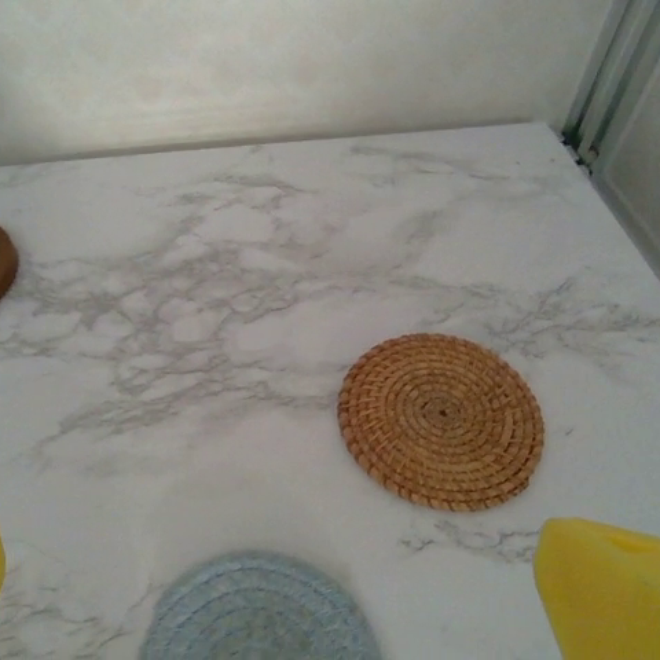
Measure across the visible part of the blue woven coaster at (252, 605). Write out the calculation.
Actual size ~ 8.8 cm
Edges: (157, 605), (355, 605)
Size in the image = 355 - 157 = 198 px
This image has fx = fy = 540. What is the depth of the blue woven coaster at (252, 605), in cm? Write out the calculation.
Distance = focal length * actual size / size in the image = 540 * 8.8 / 198 = 24.0 cm
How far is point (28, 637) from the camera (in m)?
0.237
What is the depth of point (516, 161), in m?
0.435
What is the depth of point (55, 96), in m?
0.434
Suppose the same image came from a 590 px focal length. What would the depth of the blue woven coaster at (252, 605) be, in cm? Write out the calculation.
Distance = focal length * actual size / size in the image = 590 * 8.8 / 198 = 26.2 cm
